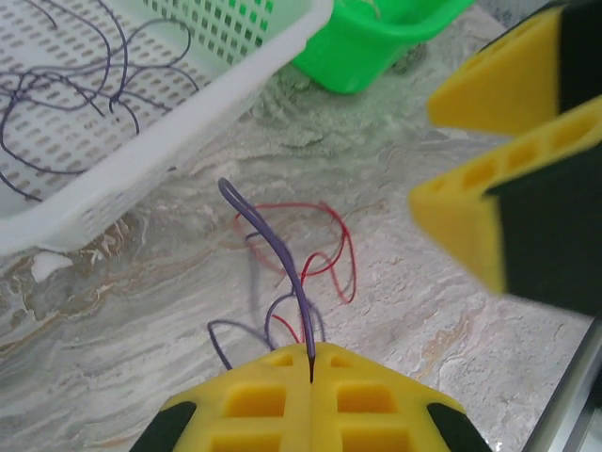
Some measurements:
What is the depth value of point 328,293? Report lengths in centimeters.
The depth is 26.3 cm.

ok so point 51,226 and point 38,428, which one is further away from the camera in this shot
My answer is point 38,428.

What distance is point 180,185 from the camera at? Report lengths in centimeters.
The depth is 27.2 cm.

I want to know how far point 180,185 is from point 328,293. Report lengths in centimeters.
I get 13.4 cm.

what's the real distance point 24,63 to point 38,428
Report lengths in centimeters.
My estimate is 25.7 cm.

In this picture, how far from the camera is point 24,63? Report lengths in centimeters.
Approximately 27.8 cm.

